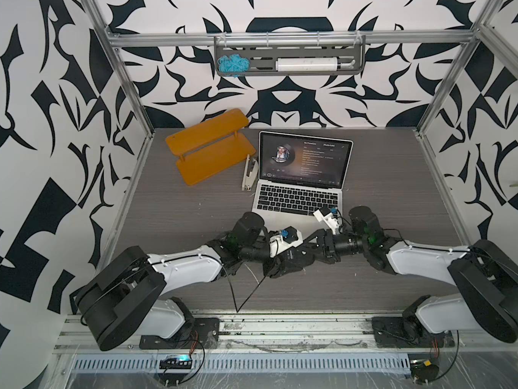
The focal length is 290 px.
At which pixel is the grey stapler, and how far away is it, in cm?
(251, 167), 107.0 cm
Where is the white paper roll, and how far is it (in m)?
(323, 66), 0.915 m
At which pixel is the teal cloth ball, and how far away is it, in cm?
(235, 64), 92.1 cm
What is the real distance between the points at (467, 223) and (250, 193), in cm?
76.5
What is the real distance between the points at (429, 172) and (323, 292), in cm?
61.6
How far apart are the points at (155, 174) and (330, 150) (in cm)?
64.5
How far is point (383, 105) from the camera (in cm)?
117.4
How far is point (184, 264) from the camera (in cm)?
53.1
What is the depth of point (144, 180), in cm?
106.4
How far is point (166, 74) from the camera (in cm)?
105.6
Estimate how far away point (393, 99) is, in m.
1.154
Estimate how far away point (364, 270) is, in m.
0.858
